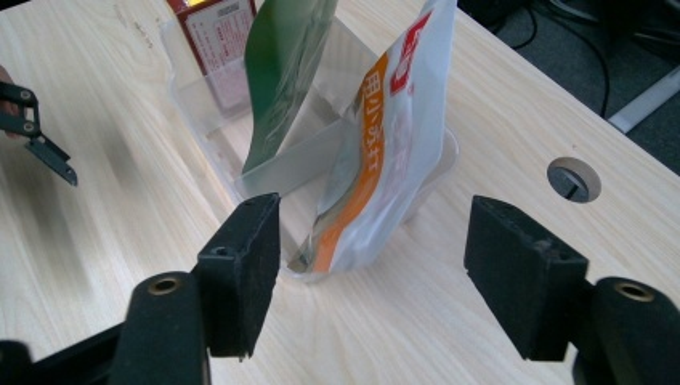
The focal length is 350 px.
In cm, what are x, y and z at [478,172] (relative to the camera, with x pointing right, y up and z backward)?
(13.2, 2.0, -32.8)

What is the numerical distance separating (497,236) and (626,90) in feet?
5.302

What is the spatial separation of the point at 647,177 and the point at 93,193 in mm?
516

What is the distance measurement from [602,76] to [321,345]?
1.551m

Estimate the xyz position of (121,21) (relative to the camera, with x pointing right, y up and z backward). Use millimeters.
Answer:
(-260, 206, -412)

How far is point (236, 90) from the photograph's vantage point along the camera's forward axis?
0.323 metres

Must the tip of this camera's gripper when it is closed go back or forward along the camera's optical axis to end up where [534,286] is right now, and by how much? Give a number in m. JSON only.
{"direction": "back", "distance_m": 0.041}

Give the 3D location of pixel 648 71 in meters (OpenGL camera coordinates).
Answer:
(1.176, 0.465, -1.313)

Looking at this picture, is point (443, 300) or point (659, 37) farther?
point (659, 37)

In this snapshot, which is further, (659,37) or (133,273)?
(659,37)

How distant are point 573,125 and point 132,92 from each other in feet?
1.510

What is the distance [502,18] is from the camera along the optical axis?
1.390 meters

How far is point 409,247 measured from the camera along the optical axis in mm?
294

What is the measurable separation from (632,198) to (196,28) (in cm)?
40.1

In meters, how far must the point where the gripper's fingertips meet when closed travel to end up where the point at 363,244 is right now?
0.035

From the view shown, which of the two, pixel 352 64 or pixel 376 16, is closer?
pixel 352 64

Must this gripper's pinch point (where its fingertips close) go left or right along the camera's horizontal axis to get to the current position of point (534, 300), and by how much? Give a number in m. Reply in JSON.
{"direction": "right", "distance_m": 0.031}

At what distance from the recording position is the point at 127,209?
307 millimetres

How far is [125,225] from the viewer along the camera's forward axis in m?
0.300

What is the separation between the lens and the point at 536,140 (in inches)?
13.60

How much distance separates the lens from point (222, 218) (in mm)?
303

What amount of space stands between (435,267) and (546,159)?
161mm

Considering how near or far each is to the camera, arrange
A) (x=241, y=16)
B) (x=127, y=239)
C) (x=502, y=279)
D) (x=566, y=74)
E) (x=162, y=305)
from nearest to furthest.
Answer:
(x=162, y=305), (x=502, y=279), (x=241, y=16), (x=127, y=239), (x=566, y=74)

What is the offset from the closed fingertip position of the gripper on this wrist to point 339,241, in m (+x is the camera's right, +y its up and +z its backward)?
(-0.009, -0.013, -0.043)

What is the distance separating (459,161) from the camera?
13.13 inches

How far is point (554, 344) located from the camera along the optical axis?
7.2 cm

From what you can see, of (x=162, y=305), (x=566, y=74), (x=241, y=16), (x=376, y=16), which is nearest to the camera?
(x=162, y=305)
